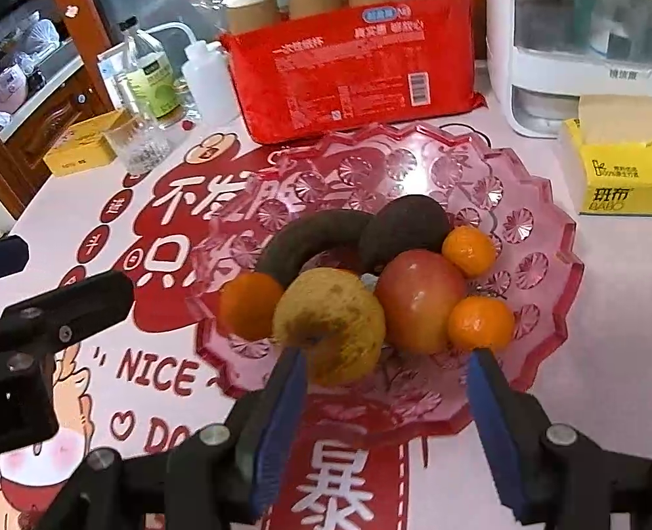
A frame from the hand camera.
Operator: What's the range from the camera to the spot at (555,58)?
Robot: 29.1 cm.
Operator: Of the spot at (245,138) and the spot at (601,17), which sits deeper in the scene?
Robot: The spot at (245,138).
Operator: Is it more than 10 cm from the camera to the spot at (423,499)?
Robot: Yes.
